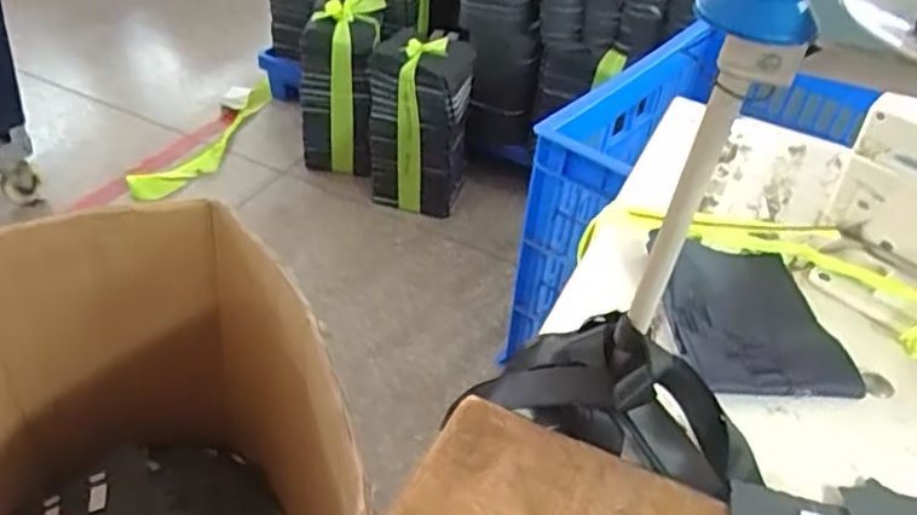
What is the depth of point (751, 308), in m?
0.603
